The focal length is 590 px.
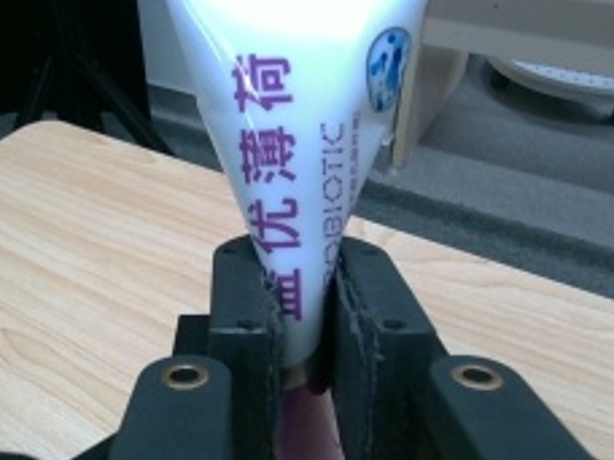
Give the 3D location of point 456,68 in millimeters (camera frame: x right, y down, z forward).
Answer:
(413, -452, 1705)

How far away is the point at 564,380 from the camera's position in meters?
0.292

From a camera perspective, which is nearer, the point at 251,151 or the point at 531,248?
the point at 251,151

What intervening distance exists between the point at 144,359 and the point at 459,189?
1.233 meters

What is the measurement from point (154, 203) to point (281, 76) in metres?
0.326

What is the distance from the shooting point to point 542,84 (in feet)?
5.425

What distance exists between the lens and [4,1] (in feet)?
4.626

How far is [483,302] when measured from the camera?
329 millimetres

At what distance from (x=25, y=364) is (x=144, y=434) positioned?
0.853 ft

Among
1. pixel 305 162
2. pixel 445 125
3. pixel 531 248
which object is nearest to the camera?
pixel 305 162

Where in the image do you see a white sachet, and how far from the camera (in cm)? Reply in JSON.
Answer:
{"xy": [300, 57], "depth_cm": 7.7}

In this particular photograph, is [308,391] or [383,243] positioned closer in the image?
[308,391]

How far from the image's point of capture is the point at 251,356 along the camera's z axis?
0.076m

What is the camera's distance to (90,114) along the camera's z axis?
1.398 metres

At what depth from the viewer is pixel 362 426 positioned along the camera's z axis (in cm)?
8.0

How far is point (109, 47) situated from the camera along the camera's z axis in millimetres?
1351

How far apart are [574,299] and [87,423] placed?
26.1 cm

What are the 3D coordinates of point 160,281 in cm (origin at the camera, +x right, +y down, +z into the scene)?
(-8.5, 3.0, 33.1)
